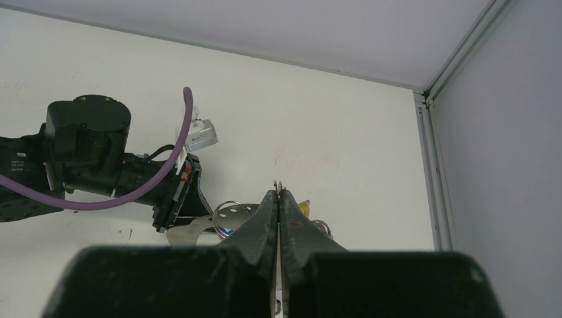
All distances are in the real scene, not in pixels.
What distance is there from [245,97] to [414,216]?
0.408 metres

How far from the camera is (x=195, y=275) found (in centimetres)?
3.1

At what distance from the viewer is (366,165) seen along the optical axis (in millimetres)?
557

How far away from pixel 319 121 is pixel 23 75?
2.015 ft

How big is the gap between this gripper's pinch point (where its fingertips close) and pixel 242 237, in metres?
0.067

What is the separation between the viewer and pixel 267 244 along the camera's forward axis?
0.078m

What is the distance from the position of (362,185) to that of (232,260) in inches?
20.46

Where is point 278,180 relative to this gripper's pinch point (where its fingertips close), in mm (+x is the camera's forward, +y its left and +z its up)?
(366, 4, -16)

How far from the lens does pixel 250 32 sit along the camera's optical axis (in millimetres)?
666

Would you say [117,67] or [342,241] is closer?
[342,241]

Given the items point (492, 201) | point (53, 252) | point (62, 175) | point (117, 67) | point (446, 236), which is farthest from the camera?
point (117, 67)

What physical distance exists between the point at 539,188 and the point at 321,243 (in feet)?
1.563

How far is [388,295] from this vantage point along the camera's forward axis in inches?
1.17

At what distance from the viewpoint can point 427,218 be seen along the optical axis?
1.662ft

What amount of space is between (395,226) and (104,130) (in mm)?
452

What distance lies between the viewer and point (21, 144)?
0.297 meters

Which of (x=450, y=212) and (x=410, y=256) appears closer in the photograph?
(x=410, y=256)

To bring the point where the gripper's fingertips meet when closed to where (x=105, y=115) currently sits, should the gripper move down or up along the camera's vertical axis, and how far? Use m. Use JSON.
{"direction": "up", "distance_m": 0.066}

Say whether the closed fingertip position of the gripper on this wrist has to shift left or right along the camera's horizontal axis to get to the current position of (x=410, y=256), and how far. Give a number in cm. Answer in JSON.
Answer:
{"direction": "right", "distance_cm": 1.6}

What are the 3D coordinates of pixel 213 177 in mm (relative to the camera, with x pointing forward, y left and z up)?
(504, 119, -28)

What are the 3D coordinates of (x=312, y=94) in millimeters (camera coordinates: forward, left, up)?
(647, -70, 152)

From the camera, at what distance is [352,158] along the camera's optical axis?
56.2 centimetres

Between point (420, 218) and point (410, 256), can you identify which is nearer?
point (410, 256)

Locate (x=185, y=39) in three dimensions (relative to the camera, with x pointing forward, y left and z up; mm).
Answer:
(706, 239, 303)

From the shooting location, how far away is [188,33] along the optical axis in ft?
2.263

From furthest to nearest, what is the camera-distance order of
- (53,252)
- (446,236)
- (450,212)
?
(450,212) > (446,236) > (53,252)

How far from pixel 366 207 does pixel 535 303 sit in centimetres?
25.0
